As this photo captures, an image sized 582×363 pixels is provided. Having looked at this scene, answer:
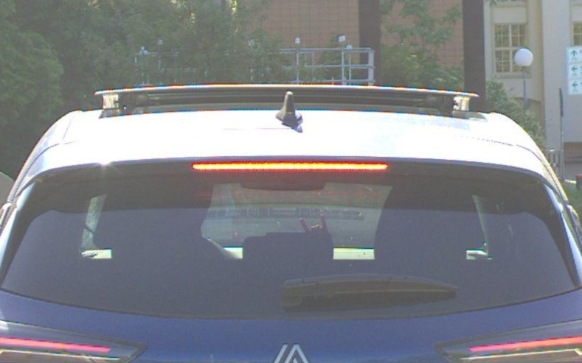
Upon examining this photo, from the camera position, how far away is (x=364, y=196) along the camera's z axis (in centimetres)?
520

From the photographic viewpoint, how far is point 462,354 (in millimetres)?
4941

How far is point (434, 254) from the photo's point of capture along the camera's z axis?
511 centimetres

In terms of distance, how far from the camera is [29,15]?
63.8m

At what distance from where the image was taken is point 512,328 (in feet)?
16.3

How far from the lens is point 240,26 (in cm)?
4111

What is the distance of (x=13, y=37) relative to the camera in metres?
53.9
